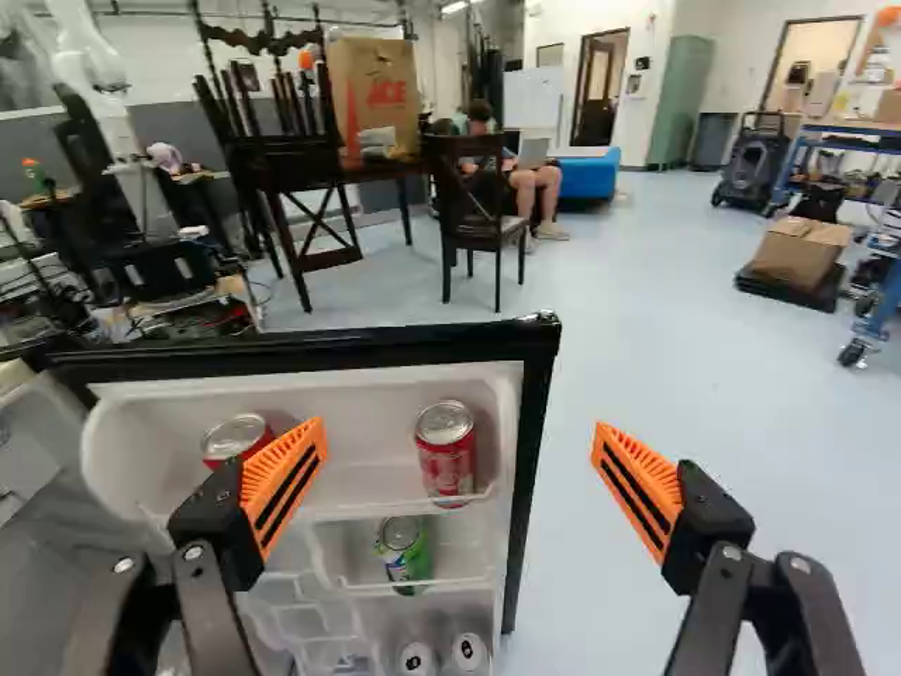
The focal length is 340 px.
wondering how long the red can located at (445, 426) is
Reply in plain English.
The true length of the red can located at (445, 426), not its pixel size, is 4.2 inches.

